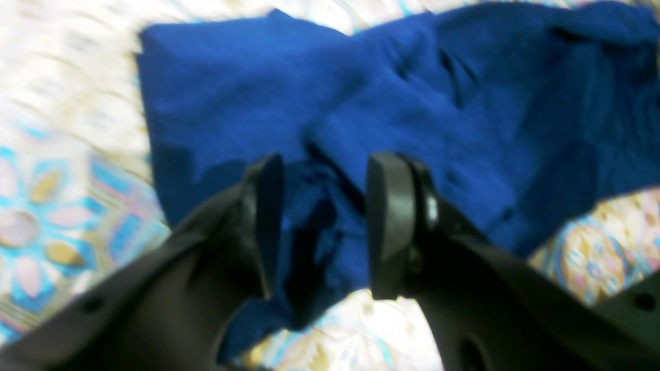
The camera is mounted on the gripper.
Using depth, how far is the point at (69, 87) from the flat T-shirt @ (431, 81) (cm)? Answer in JSON. -> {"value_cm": 21.6}
The flat T-shirt @ (431, 81) is how far from the camera (cm)? Answer in JSON. -> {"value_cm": 24.4}
Which is closer to the camera if you compare the point at (537, 244) and the point at (268, 321)? Answer in JSON. -> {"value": "point at (268, 321)"}
Is the point at (276, 38) more than 10 cm from where the picture was taken? Answer in JSON. -> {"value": true}
The point at (426, 214) is how far from the camera (cm)? Answer in JSON. -> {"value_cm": 8.5}
Estimate the true distance between the point at (276, 38) and the point at (426, 214). Give it in cm. Answer in JSON. -> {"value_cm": 16.3}
